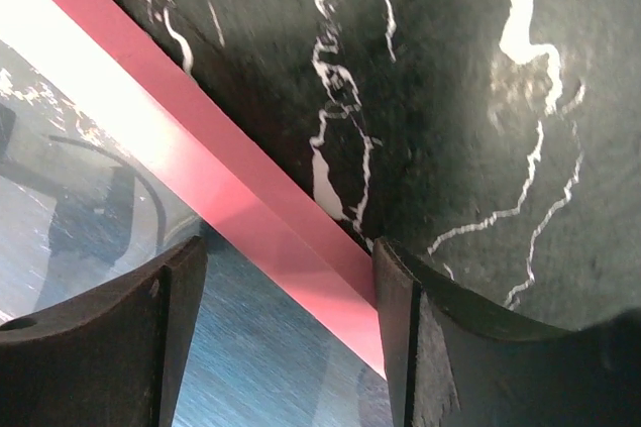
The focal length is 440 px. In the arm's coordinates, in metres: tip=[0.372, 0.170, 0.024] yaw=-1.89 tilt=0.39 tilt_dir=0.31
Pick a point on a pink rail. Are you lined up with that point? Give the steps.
Pink rail: pixel (263, 210)
Going straight down, the gripper lands at: (285, 246)
Offset right in the image ≈ -0.004 m
Offset up in the image ≈ 0.021 m
Image right, in the arm's axes = (cos(yaw), sin(yaw)) = (cos(-1.89), sin(-1.89)) = (-0.314, -0.949)
Image up, in the arm's axes = (-sin(yaw), cos(yaw)) = (0.949, -0.314)
Move = offset right × image right + offset up × image up = -0.004 × (-0.314, -0.949) + 0.021 × (0.949, -0.314) = (0.021, -0.003) m
Goal = tip + move = (0.372, 0.170) + (0.021, -0.003) = (0.393, 0.167) m
Distance to move = √(0.021² + (-0.003)²) = 0.021 m
Lined up (within 0.02 m)? 0.021 ≥ 0.02, so no
